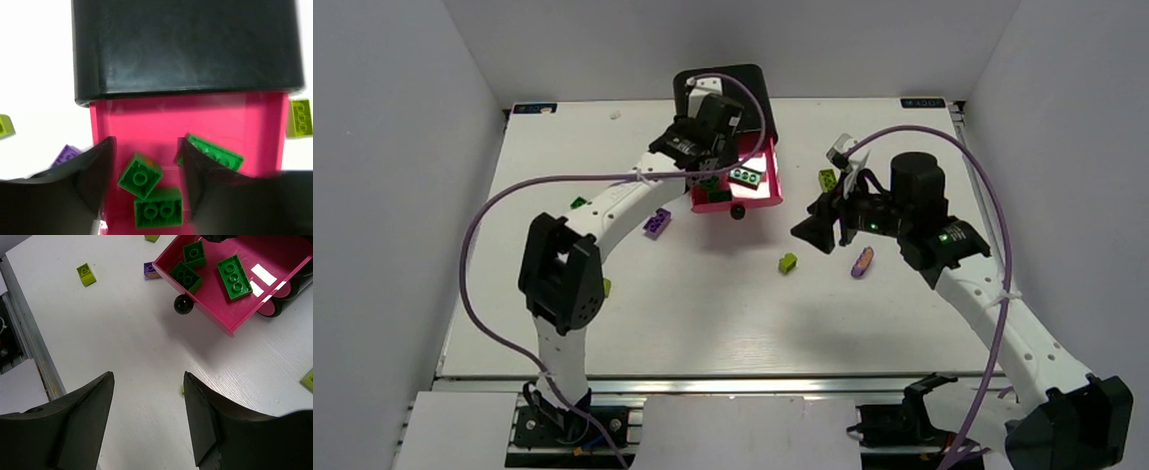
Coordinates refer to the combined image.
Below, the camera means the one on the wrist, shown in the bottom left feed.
Along where the gripper points, the separation between its tips and the lime lego @ x=86, y=275 is 37 cm.
Along where the gripper points, the separation between its tips and the green legos @ x=234, y=279 is 18 cm.
Along where the gripper points, the separation between its tips and the drawer @ x=215, y=316 is 12 cm.
